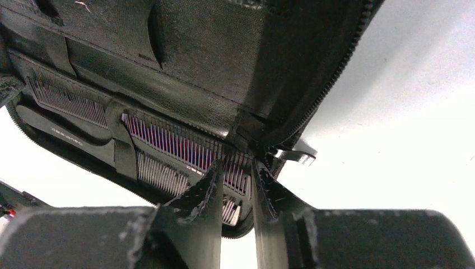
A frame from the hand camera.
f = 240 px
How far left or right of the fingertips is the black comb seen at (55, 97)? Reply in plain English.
That's 13.6 cm to the left.
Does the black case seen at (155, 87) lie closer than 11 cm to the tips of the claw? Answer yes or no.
Yes
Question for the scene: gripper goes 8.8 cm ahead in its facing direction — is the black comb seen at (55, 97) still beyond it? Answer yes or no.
No
